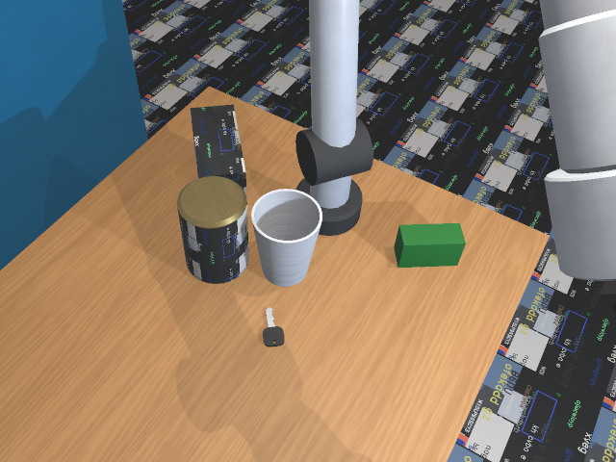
Q: Would you say the key at <272, 331> sits under 100 centimeters away from the camera? Answer yes or no.
A: Yes
Q: Compute the depth of the box at <218, 143> in camera coordinates. In centimeters, please.
A: Approx. 79.7 centimeters
Q: Need depth of the can at <214, 228> from the camera. In centimeters, please.
A: Approx. 67.3 centimeters
Q: The spot at pixel <379, 175> closer than the cup at <286, 224>? Answer yes or no.
A: No
